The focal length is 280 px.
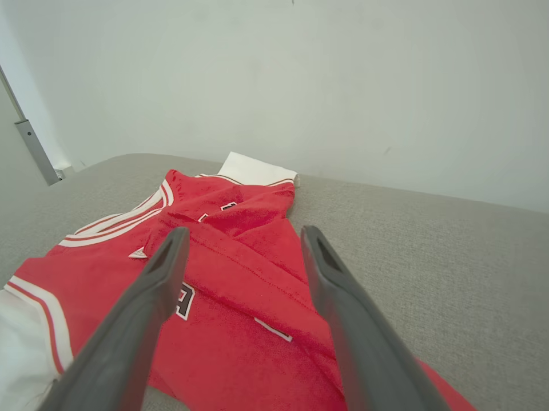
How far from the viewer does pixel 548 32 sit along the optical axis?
1.239 ft

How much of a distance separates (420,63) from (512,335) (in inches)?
16.14

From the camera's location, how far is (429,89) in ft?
1.526

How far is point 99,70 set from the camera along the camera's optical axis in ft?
2.458

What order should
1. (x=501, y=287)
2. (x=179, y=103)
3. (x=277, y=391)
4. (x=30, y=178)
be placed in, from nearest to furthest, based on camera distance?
(x=277, y=391) < (x=501, y=287) < (x=179, y=103) < (x=30, y=178)

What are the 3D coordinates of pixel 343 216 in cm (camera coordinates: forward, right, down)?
(33.4, 8.2, 1.3)

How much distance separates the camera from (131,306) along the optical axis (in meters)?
0.067

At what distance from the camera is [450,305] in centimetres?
21.9

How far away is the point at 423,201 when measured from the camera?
361 mm

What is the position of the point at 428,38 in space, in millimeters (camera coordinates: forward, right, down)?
(436, 228, -247)

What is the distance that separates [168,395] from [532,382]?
0.783 feet

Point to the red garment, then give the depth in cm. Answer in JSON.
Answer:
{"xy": [243, 280], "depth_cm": 22.5}

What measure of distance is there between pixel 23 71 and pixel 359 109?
3.560 ft

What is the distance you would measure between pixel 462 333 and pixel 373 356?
187mm

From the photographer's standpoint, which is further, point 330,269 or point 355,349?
point 330,269

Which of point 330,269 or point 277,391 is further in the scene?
point 277,391

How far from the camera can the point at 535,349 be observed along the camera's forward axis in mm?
185

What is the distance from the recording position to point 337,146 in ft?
1.872
